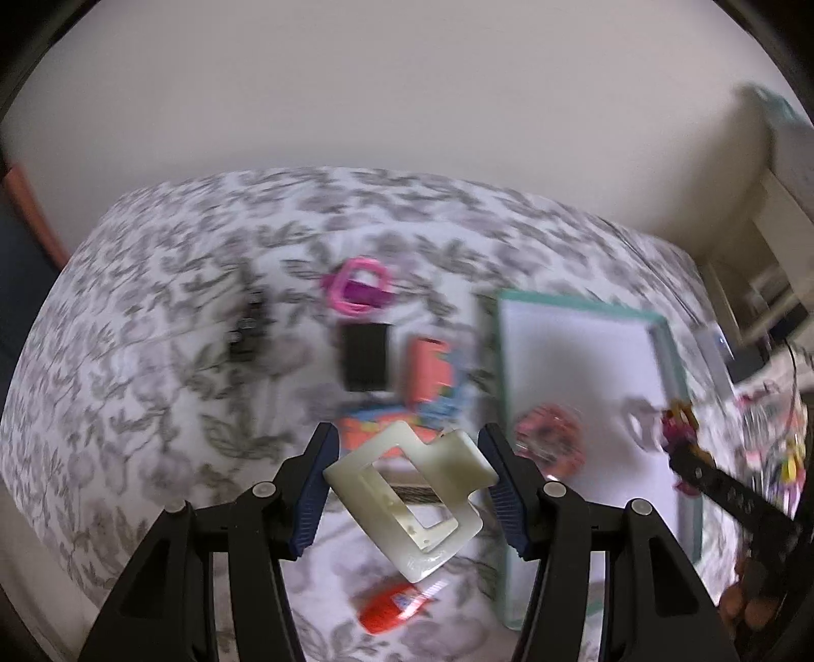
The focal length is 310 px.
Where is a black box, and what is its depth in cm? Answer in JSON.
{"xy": [365, 364], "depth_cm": 24.8}
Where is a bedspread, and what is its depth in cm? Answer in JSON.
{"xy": [153, 357], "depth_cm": 26.3}
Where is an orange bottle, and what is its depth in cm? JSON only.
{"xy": [392, 606], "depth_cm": 16.7}
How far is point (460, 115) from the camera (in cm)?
34.8
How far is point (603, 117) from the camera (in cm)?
29.0
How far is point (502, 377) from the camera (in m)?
0.256
